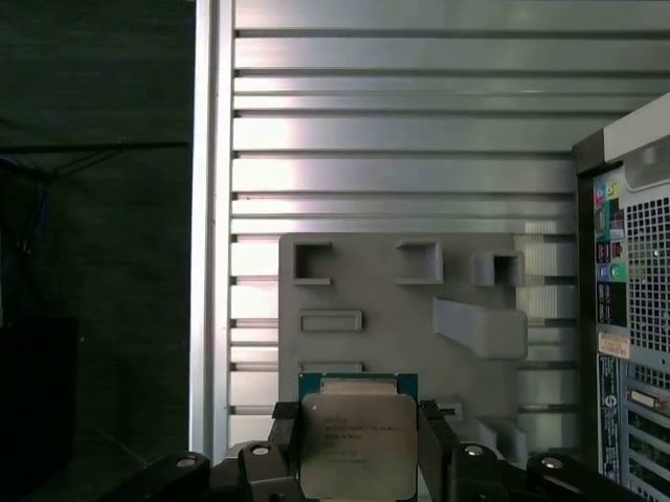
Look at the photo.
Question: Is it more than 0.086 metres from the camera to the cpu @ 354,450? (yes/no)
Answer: Yes

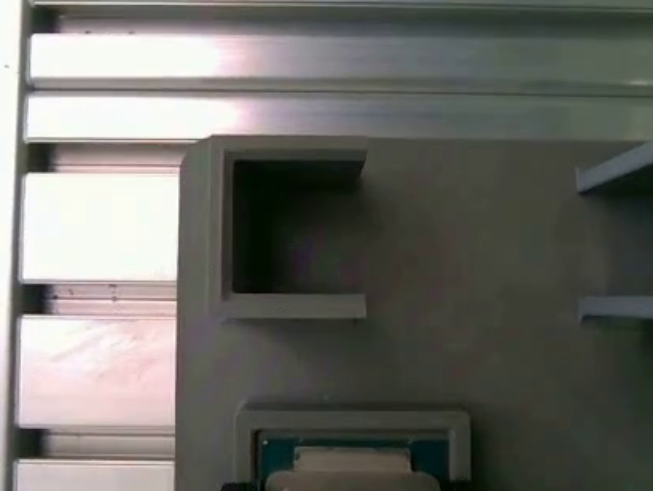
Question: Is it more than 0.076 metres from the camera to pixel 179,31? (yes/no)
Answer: Yes

